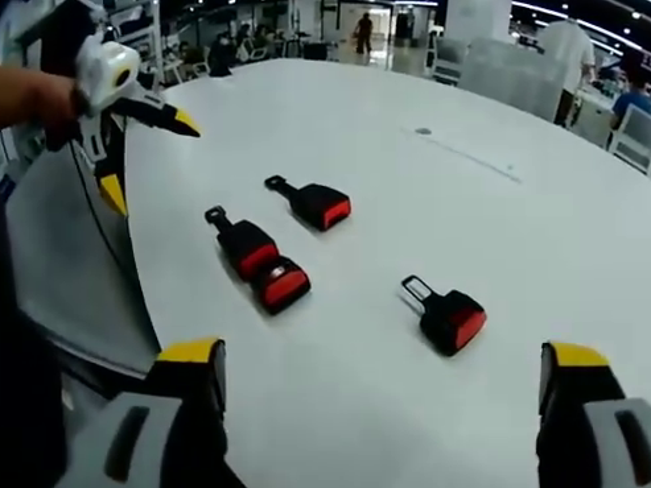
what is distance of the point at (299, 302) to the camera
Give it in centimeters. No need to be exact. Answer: Estimated at 28 centimetres.
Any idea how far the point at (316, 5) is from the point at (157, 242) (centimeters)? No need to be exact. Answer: Around 731 centimetres, point to point.
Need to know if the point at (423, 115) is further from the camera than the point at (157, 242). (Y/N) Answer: Y
